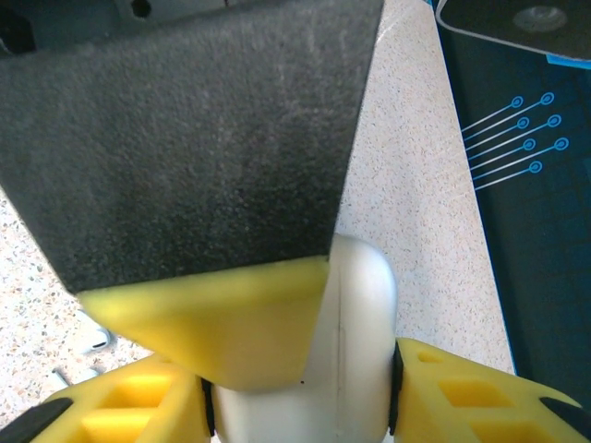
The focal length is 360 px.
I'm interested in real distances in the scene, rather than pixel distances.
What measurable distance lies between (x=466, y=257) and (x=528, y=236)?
4.01 inches

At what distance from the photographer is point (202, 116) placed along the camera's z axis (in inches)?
1.54

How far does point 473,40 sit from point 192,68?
2.444 feet

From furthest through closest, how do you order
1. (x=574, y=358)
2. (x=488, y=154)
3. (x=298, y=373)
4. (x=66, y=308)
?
(x=488, y=154)
(x=574, y=358)
(x=66, y=308)
(x=298, y=373)

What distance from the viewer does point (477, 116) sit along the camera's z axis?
0.614 m

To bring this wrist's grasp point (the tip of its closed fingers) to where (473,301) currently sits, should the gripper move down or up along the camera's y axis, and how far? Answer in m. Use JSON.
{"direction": "down", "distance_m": 0.072}

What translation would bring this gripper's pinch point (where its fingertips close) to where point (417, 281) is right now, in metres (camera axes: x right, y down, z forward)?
(0.152, 0.036, 0.364)

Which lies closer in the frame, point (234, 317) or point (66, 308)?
point (234, 317)

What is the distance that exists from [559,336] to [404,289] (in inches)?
9.69

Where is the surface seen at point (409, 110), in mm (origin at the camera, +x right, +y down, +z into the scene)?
(172, -175, 550)

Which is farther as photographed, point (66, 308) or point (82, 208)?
point (66, 308)

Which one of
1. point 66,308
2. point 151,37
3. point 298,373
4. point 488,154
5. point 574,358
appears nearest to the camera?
point 151,37

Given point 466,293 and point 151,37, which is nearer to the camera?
point 151,37

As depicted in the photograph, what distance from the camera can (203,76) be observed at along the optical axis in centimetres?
3.8

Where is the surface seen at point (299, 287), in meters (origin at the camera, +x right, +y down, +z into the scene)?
(0.000, 0.008, 0.045)

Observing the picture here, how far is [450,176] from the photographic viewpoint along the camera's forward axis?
557 mm

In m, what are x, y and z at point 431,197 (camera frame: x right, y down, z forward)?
(0.194, -0.041, 0.520)

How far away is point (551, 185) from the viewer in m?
0.511

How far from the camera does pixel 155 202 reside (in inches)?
1.63

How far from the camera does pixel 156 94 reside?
0.127ft

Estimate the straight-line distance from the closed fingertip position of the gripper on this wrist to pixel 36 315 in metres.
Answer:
0.242

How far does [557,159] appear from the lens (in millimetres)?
507

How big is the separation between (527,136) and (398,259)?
302mm

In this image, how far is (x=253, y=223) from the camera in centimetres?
4.2

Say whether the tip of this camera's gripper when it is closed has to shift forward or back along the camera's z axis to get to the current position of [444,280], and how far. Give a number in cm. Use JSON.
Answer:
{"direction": "forward", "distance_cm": 39.1}

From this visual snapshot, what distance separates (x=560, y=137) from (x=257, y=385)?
23.56 inches

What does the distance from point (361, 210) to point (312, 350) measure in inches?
14.82
